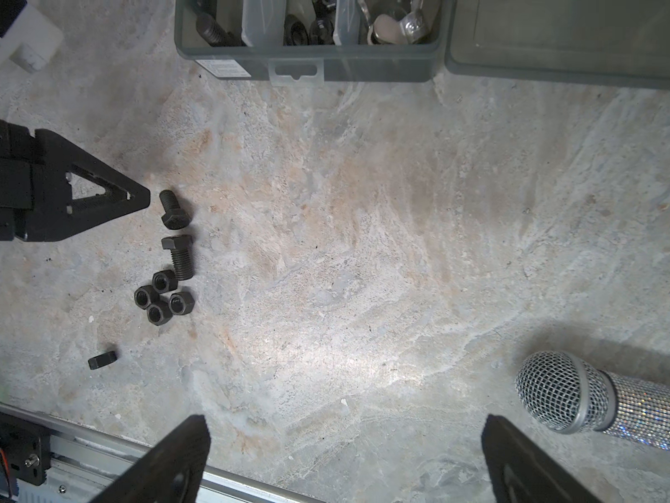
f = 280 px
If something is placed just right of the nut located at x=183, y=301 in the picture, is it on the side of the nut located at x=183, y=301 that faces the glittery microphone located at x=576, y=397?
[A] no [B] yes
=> B
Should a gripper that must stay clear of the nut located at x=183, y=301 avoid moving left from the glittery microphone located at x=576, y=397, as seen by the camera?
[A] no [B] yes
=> B
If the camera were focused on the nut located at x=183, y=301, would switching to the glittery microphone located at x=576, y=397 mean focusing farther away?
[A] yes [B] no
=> B
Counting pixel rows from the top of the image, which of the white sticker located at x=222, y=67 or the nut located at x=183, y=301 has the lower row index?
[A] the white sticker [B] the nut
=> A
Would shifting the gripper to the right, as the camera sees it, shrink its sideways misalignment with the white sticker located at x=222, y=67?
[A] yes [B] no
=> B
